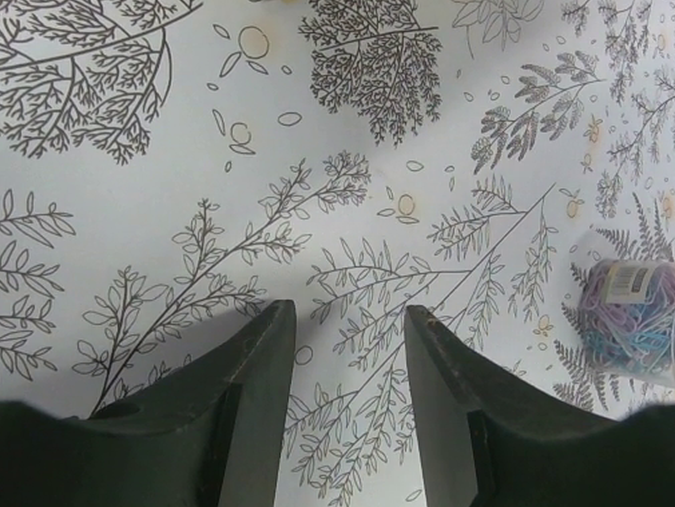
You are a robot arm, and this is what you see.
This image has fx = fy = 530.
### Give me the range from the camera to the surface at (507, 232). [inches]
I'd estimate 8.5 in.

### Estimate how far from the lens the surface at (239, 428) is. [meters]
About 0.082 m from the camera.

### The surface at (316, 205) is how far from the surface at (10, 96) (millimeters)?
My estimate is 81 mm.

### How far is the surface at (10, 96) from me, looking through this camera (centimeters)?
Approximately 11.2 cm.

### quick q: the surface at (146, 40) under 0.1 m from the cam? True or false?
false

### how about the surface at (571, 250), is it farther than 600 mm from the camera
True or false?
false

